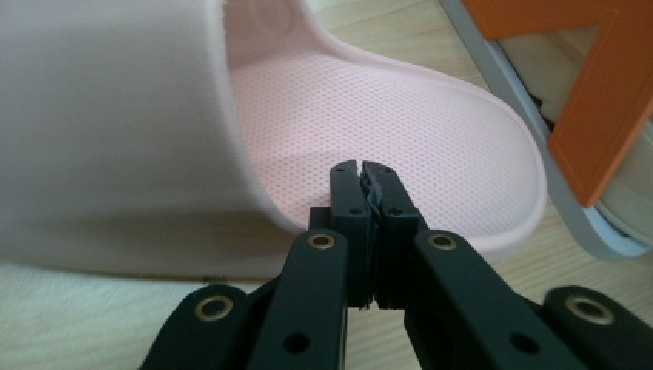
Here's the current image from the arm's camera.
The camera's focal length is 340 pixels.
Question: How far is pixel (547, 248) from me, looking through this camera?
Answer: 16.8 cm

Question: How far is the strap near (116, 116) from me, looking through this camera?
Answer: 7.6 cm

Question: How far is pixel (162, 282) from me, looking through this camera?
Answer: 11.4 cm

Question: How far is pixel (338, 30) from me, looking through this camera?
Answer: 18.2 cm

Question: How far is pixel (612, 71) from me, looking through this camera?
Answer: 14.4 cm

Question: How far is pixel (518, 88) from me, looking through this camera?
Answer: 18.7 cm

